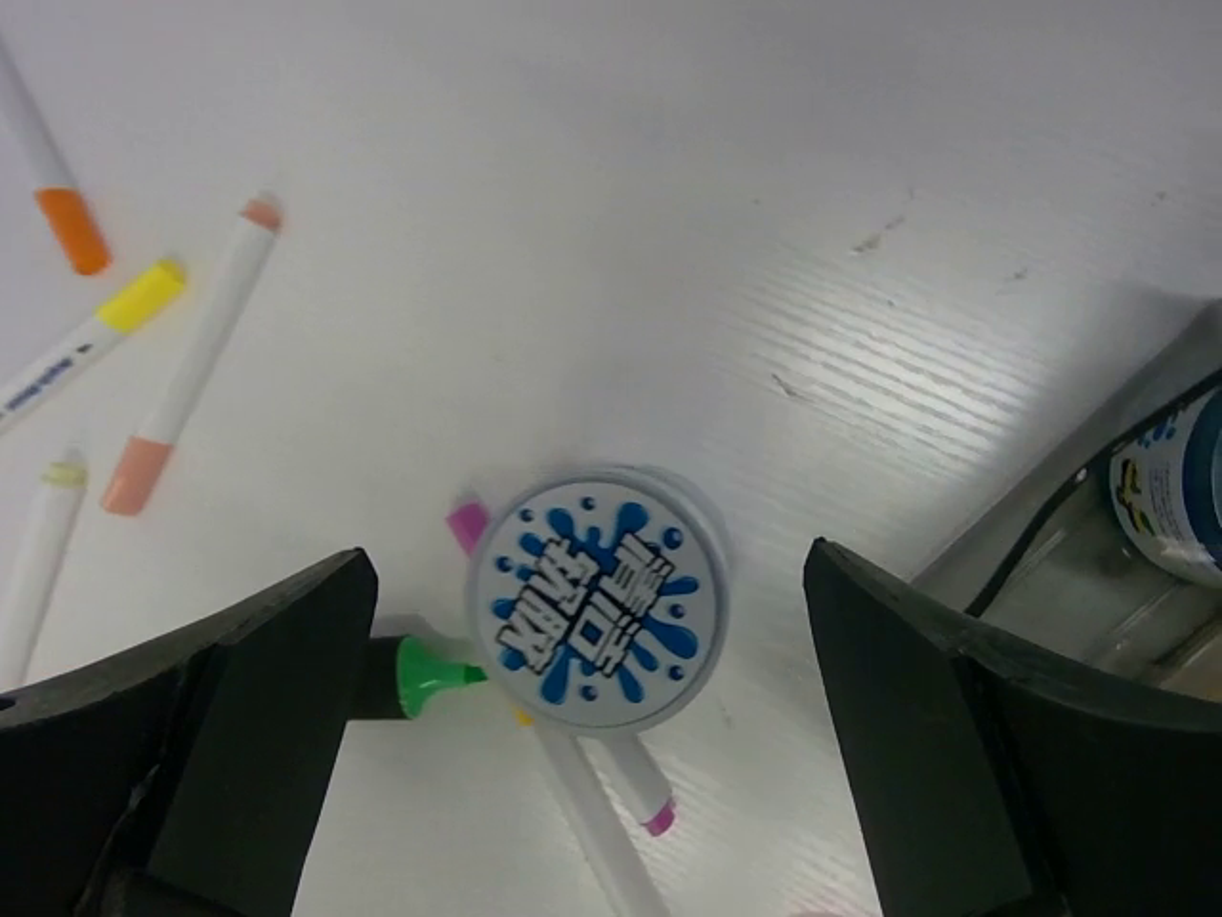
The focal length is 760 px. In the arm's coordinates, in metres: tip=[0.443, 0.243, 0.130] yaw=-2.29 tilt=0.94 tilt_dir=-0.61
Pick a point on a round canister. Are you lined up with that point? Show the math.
Round canister: at (596, 583)
Where the gripper would land, going straight down: (611, 552)
Error right in the picture ≈ -0.003 m
Error up in the picture ≈ -0.007 m
Picture right, in the arm's axes = (cos(yaw), sin(yaw)) = (cos(-2.29), sin(-2.29)) = (-0.659, -0.752)
Picture up, in the arm's axes = (-sin(yaw), cos(yaw)) = (0.752, -0.659)
Move = error right × picture right + error up × picture up = -0.003 × (-0.659, -0.752) + (-0.007) × (0.752, -0.659) = (-0.003, 0.007) m
Goal = tip + move = (0.443, 0.243) + (-0.003, 0.007) = (0.440, 0.250) m
Length of the move = √((-0.003)² + 0.007²) = 0.008 m
Lined up (within 0.02 m)? 0.008 < 0.02, so yes
